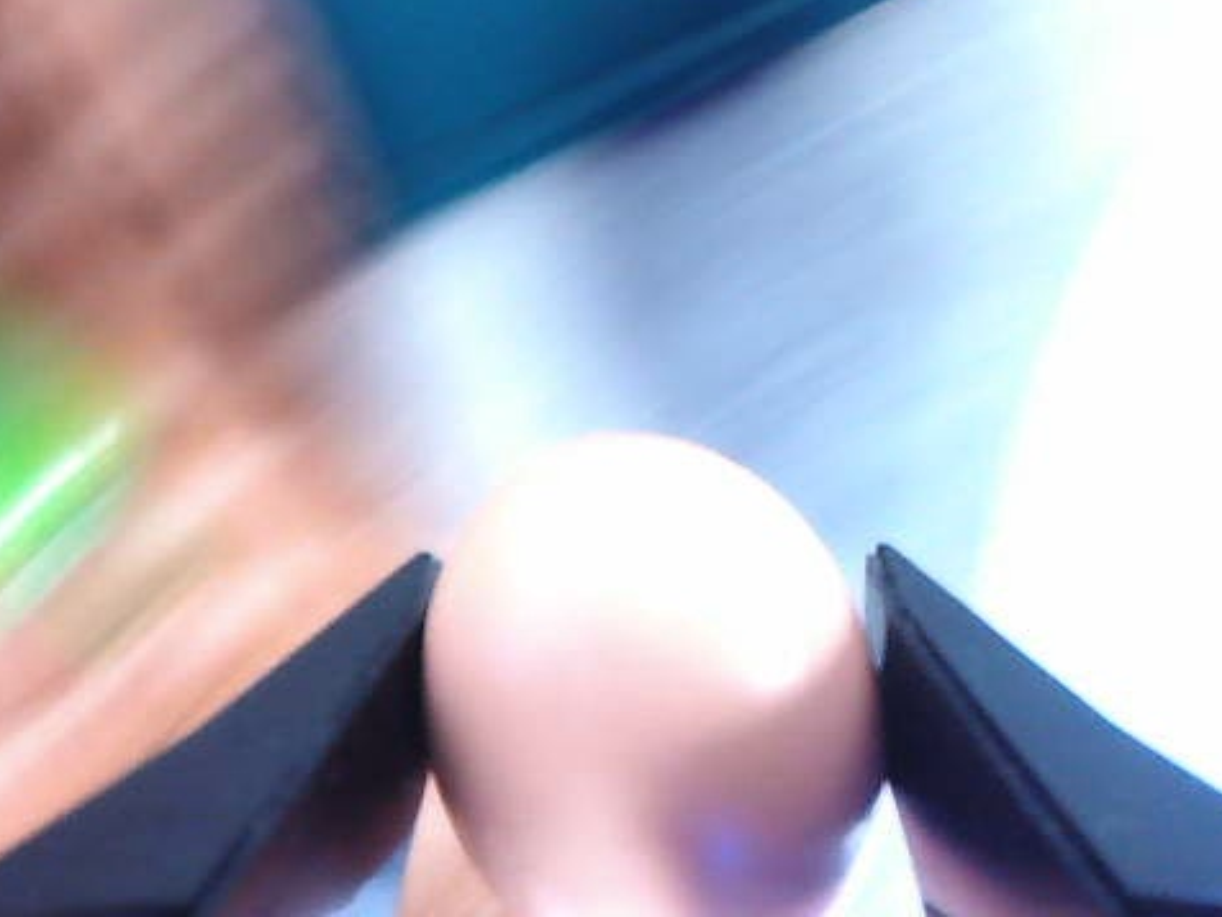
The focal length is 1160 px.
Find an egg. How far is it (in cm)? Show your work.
Pixel: (653, 697)
Opposite edges: (427, 675), (871, 675)
Apparent size = 871 - 427 = 444 px
Physical size ≈ 3.9 cm
Distance = focal length * physical size / apparent size = 1160 * 3.9 / 444 = 10.2 cm
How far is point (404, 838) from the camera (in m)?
0.107
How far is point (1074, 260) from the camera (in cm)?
36.4
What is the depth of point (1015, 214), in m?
0.353
